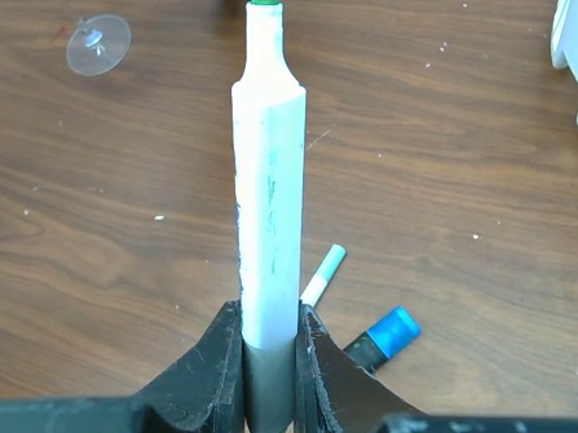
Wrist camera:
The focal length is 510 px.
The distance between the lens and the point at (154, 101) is 524 millimeters.
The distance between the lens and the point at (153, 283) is 449 millimeters.
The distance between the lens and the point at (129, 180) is 495 millimeters.
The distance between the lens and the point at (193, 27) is 549 millimeters.
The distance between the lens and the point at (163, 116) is 514 millimeters.
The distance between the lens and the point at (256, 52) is 84 millimeters.
